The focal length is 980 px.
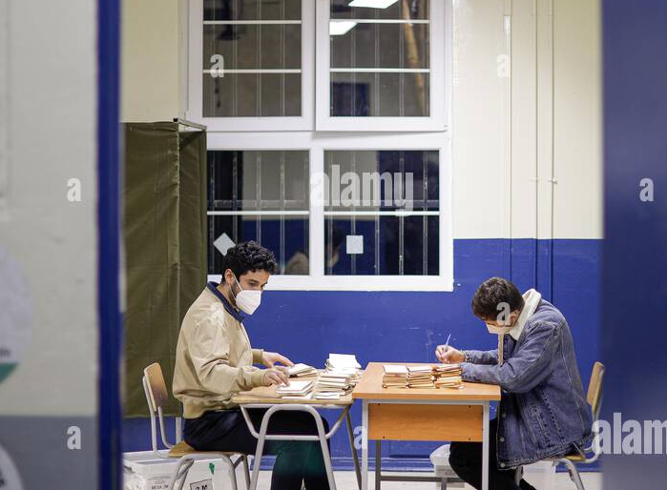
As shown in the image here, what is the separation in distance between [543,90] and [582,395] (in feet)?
8.06

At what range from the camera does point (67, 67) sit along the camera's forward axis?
2752 millimetres

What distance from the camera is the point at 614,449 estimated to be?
8.05 ft

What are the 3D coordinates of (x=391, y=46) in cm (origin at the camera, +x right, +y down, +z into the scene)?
(39, -133, 654)

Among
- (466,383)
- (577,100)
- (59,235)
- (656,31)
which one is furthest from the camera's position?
(577,100)

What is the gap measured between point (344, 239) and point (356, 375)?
1672mm

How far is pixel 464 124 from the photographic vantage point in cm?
647

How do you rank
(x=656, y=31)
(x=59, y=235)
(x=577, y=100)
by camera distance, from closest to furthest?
(x=656, y=31) < (x=59, y=235) < (x=577, y=100)

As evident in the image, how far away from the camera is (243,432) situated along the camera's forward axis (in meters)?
4.65

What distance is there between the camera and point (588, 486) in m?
6.19

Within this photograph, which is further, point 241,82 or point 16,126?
point 241,82

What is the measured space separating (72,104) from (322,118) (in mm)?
3879

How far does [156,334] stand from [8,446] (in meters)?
3.19

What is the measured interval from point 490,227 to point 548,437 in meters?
2.13

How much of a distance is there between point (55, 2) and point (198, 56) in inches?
155

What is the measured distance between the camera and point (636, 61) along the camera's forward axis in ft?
7.67

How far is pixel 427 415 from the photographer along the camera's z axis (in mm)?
4552

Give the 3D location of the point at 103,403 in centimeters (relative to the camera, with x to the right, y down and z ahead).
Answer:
(-64, 44, 274)

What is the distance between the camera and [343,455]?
6.46m

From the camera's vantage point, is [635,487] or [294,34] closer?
[635,487]

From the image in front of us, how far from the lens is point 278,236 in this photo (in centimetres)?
662

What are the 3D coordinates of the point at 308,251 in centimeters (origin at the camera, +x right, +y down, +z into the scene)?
(-17, 4, 658)

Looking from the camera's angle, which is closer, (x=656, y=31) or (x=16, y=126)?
(x=656, y=31)
